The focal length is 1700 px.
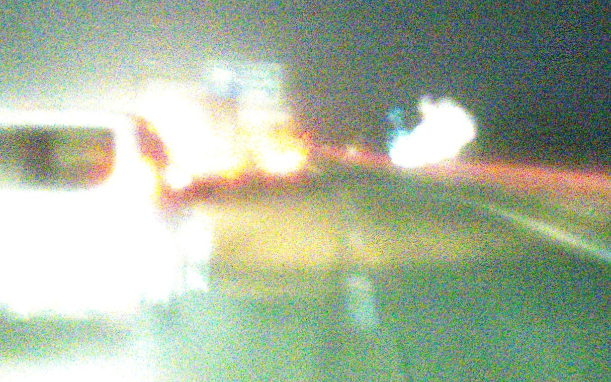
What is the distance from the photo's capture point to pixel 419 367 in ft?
40.0

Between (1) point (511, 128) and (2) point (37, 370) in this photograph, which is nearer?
(2) point (37, 370)

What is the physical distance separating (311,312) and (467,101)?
6245 centimetres

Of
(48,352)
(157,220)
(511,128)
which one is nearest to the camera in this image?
(48,352)

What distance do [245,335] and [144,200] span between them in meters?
2.05

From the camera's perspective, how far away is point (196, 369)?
11736mm

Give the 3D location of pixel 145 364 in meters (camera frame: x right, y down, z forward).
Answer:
(-1.07, 1.15, 11.45)

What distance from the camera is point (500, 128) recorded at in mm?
77338

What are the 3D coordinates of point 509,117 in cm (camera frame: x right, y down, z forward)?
(930, -332, 7730)

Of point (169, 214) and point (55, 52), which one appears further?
point (55, 52)

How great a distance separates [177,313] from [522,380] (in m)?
2.36

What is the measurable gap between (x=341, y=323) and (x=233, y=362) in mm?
2846

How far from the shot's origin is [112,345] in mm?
11289

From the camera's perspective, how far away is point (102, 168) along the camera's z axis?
1139 centimetres

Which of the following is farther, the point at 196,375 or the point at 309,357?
the point at 309,357

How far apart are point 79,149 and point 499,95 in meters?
67.1

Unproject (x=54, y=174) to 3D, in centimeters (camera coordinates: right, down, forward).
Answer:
(-167, -11, 1140)

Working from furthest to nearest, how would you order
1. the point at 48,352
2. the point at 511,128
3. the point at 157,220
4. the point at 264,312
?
the point at 511,128
the point at 264,312
the point at 157,220
the point at 48,352

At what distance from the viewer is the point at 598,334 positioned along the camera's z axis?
45.9 ft

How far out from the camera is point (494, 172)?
255ft

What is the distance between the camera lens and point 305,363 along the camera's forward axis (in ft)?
39.6

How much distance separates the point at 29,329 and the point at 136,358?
0.78m

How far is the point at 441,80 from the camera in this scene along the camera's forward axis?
7763 cm
